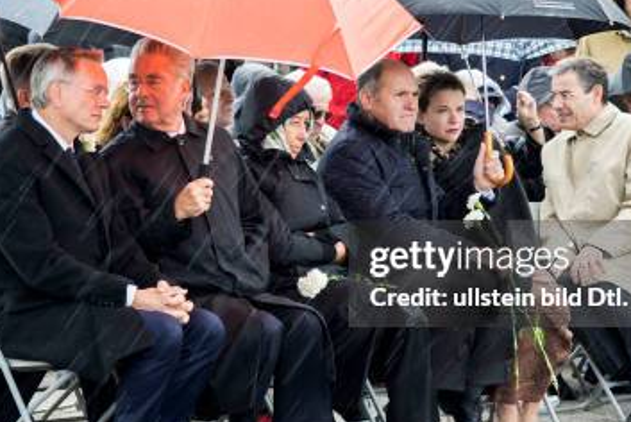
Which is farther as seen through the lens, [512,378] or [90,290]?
[512,378]

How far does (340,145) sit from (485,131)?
92 cm

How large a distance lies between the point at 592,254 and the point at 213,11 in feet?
17.4

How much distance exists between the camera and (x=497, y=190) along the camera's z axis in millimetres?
15212

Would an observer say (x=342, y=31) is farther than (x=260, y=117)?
No

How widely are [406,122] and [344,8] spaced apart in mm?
2633

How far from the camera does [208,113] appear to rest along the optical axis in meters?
14.8

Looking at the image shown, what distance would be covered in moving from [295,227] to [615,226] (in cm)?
285

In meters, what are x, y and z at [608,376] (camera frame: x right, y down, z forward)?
(1.46, 0.83, 16.99)

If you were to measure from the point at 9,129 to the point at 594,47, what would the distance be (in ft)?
29.4

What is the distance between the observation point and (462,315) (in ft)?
47.1

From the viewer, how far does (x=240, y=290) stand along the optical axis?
1303cm

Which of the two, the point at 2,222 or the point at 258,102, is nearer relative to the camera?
the point at 2,222

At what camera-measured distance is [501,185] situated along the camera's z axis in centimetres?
1506

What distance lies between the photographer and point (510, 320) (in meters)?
14.7

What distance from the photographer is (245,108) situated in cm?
1433

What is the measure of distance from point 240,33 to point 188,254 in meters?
1.63

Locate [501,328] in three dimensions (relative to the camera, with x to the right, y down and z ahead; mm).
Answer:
(799, 503, 14613)

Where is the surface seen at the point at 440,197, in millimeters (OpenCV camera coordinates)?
(555, -60, 15078)

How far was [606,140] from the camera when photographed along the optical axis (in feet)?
55.0

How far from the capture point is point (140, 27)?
446 inches
